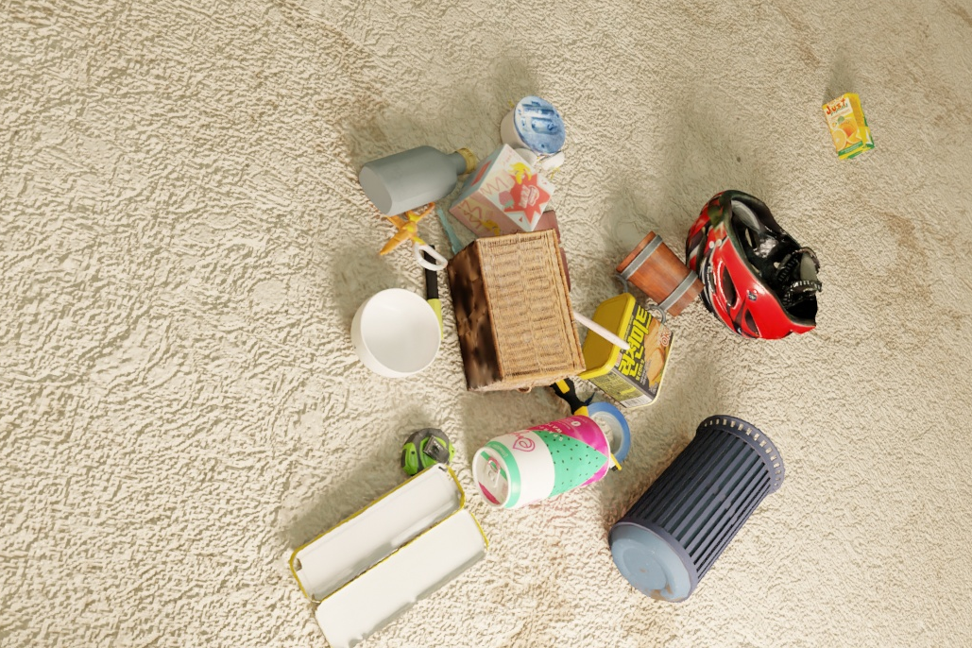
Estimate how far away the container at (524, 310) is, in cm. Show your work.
Edge pixels: (499, 236), (528, 389)
Real size ≈ 19.4 cm
Apparent size = √((528 - 499)² + (389 - 236)²) = 156 px
Focal length ≈ 870 px
Depth = focal length × real size / apparent size = 870 × 19.4 / 156 = 108.2 cm
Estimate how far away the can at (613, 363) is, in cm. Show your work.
Edge pixels: (635, 296), (606, 394)
Real size ≈ 14.2 cm
Apparent size = √((635 - 606)² + (394 - 296)²) = 102 px
Depth = focal length × real size / apparent size = 870 × 14.2 / 102 = 121.1 cm
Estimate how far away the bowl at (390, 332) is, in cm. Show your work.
Edge pixels: (350, 332), (442, 332)
Real size ≈ 10.7 cm
Apparent size = 442 - 350 = 92 px
Depth = focal length × real size / apparent size = 870 × 10.7 / 92 = 101.2 cm
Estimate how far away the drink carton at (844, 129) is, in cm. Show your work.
Edge pixels: (838, 97), (858, 155)
Real size ≈ 12.2 cm
Apparent size = √((858 - 838)² + (155 - 97)²) = 61 px
Depth = focal length × real size / apparent size = 870 × 12.2 / 61 = 174.0 cm
